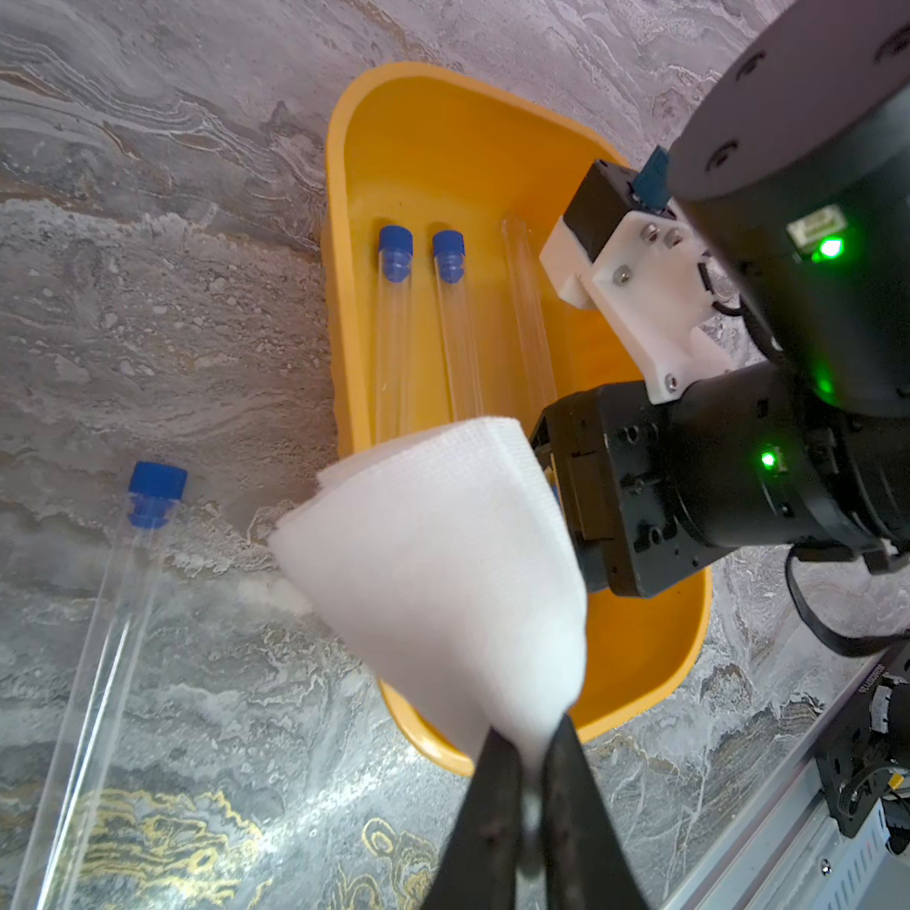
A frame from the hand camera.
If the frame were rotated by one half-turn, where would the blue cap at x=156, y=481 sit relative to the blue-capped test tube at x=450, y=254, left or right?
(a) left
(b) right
(b) right
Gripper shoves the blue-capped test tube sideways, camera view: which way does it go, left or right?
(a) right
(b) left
(b) left
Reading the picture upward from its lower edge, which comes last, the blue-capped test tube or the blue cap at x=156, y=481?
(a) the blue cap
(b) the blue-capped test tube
(b) the blue-capped test tube
